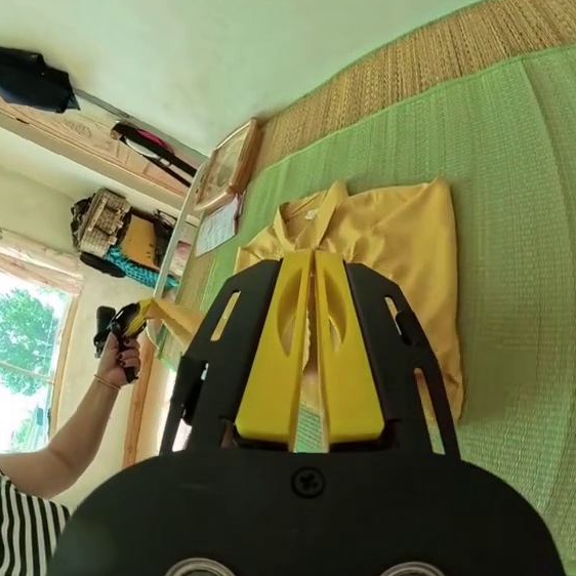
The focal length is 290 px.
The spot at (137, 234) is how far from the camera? The camera is 315 centimeters from the spot at (137, 234).
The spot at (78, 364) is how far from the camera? The camera is 350 centimeters from the spot at (78, 364).
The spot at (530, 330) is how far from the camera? The camera is 31 centimeters from the spot at (530, 330).
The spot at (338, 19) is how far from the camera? The camera is 67 centimeters from the spot at (338, 19).
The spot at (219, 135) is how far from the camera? The camera is 152 centimeters from the spot at (219, 135).
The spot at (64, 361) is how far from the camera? The camera is 340 centimeters from the spot at (64, 361).
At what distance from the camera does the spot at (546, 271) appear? Somewhere near 31 centimeters.
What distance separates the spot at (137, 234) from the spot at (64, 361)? 225 centimeters
